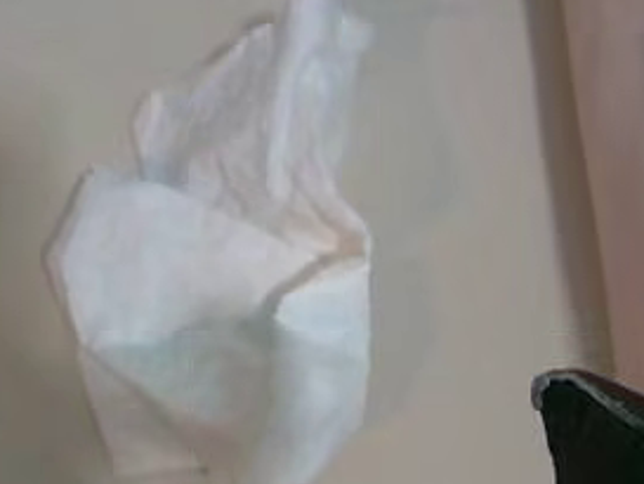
| the crumpled white tissue at (225, 319)–pixel (586, 107) distance | 11.4 cm. |
| distance from camera to the crumpled white tissue at (225, 319) | 26.1 cm. |
| distance between pixel (362, 461) and pixel (79, 128) | 13.0 cm. |
| depth reading for pixel (362, 461) | 24.6 cm. |
| pixel (550, 128) depth estimate | 28.1 cm. |
| pixel (586, 107) range from camera | 27.4 cm. |
| depth at pixel (79, 128) | 28.6 cm. |
